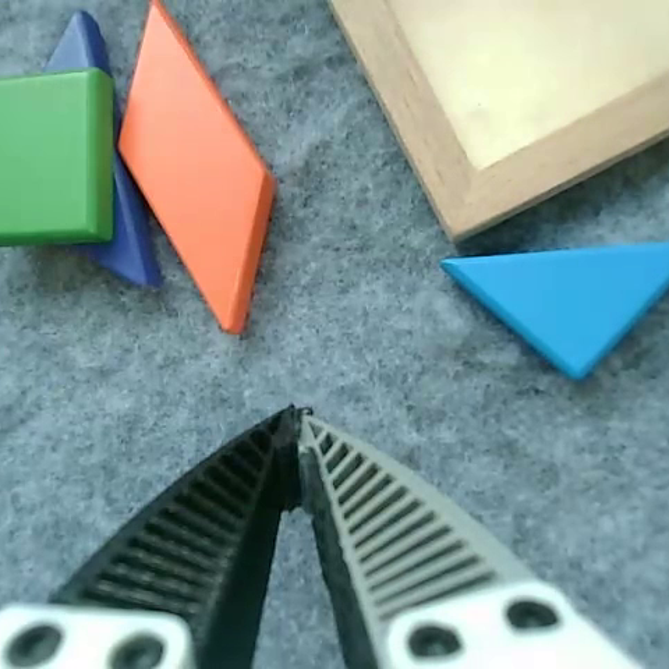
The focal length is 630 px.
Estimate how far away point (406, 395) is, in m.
0.126
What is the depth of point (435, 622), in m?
0.072
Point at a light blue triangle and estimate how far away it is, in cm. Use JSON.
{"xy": [579, 286], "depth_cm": 11.3}
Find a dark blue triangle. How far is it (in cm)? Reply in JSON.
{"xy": [127, 229], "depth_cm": 13.2}
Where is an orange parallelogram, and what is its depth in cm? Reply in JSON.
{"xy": [194, 159], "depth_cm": 12.9}
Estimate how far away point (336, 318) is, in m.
0.130
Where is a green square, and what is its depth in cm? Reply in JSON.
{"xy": [29, 156], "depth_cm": 12.8}
